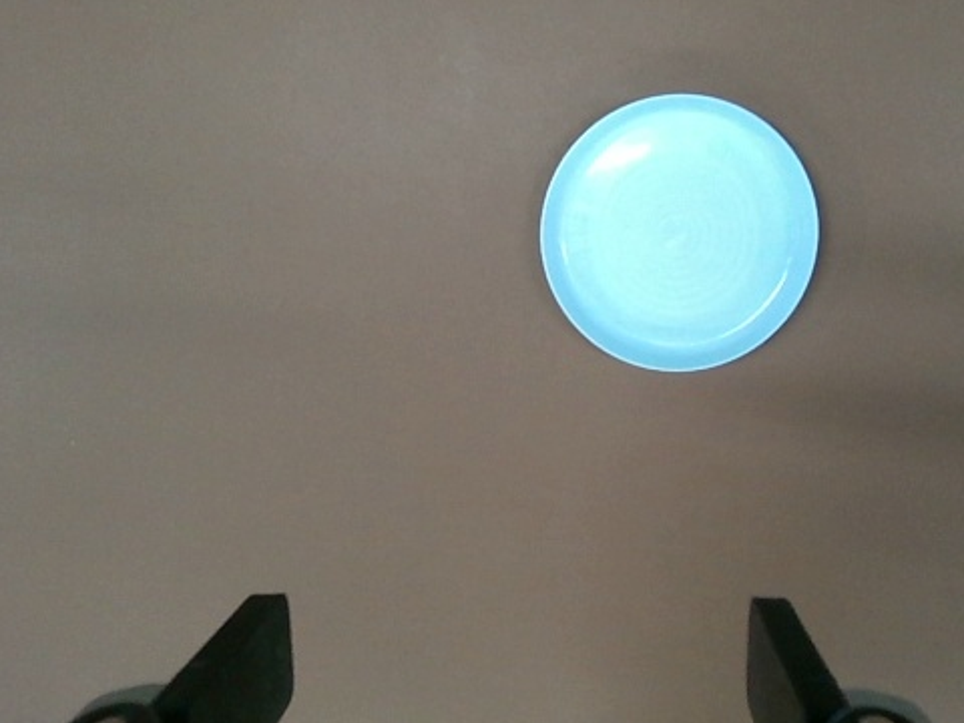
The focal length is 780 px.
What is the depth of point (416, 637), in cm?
64.6
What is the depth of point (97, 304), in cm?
63.6
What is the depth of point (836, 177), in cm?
51.6
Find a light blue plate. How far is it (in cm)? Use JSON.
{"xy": [679, 205], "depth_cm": 53.1}
